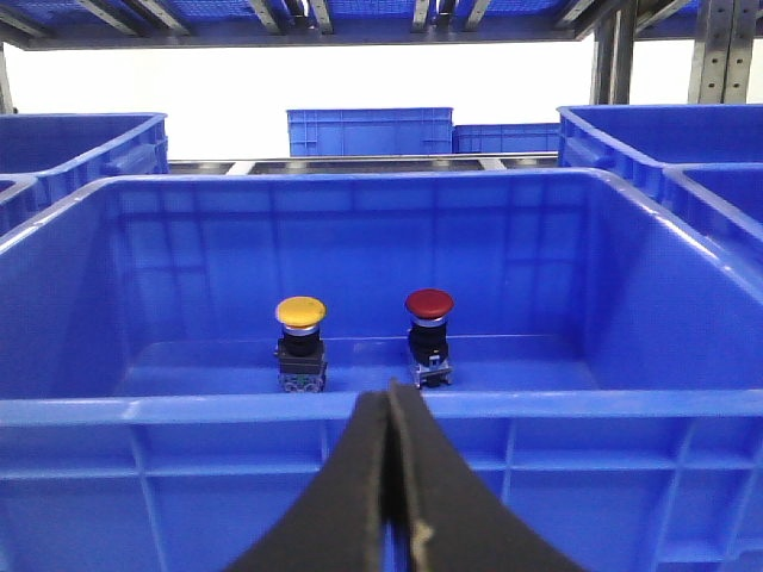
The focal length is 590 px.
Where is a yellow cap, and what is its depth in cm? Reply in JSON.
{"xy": [301, 310], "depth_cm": 45.6}
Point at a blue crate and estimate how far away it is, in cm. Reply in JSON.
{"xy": [318, 131], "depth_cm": 152.6}
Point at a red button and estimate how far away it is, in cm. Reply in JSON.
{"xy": [430, 303], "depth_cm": 46.6}
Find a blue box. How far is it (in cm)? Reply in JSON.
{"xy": [602, 404], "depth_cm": 21.1}
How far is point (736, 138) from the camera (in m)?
0.804
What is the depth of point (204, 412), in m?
0.211
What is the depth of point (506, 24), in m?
2.070
